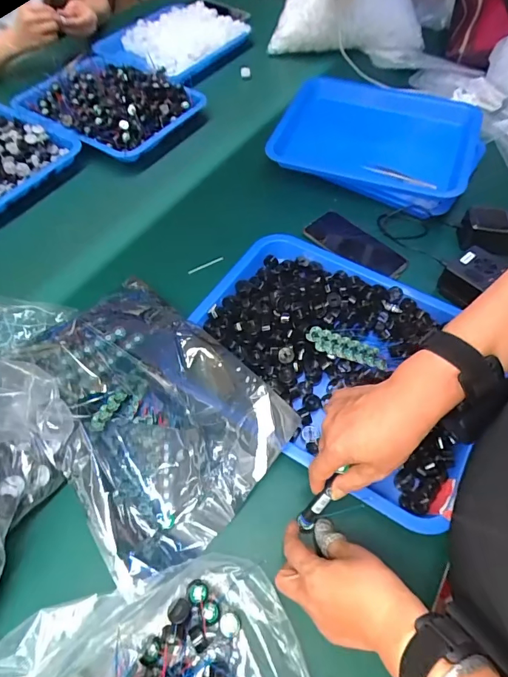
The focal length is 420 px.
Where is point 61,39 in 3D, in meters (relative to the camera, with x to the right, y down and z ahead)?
(-0.364, -0.567, 0.791)

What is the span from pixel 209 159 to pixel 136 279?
0.382 metres

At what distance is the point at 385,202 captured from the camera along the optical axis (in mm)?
717

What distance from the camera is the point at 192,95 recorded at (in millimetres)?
775

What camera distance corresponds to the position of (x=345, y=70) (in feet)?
3.042

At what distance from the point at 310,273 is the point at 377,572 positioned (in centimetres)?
40.5

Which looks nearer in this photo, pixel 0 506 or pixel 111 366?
pixel 0 506

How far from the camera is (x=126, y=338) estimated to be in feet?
1.706

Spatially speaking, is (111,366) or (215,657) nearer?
(215,657)

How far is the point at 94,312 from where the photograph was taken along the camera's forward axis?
54.3 centimetres

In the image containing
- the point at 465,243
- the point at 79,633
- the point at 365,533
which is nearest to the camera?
the point at 79,633

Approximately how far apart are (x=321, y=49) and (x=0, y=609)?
1117 millimetres

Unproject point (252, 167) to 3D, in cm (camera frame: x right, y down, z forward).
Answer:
(-0.2, -30.7, 75.4)

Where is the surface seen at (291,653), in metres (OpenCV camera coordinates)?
(0.034, 0.288, 0.386)

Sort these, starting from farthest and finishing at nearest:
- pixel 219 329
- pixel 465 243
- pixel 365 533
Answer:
pixel 465 243 > pixel 219 329 > pixel 365 533

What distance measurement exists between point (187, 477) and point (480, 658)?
303 mm

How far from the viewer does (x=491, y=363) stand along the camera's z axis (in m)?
0.339

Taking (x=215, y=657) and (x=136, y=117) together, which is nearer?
(x=215, y=657)

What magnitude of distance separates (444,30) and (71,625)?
1.325 meters

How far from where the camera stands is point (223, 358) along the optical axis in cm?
49.5

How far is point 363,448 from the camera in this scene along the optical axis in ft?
1.189

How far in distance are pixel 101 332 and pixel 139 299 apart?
90mm

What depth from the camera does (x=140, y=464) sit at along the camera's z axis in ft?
1.585
